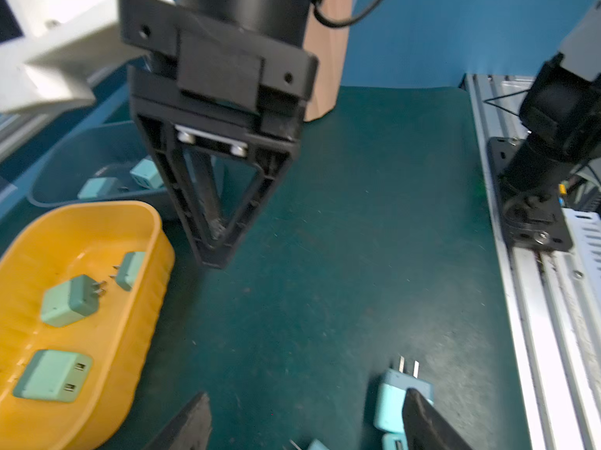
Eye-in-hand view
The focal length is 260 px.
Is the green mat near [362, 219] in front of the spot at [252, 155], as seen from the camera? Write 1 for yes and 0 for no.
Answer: 0
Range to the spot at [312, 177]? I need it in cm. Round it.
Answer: 39
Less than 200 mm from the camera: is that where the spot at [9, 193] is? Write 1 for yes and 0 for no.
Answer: 0
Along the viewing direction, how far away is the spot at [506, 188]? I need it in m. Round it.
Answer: 0.33
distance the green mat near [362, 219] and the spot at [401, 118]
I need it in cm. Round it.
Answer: 22
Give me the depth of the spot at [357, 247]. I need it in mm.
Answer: 318
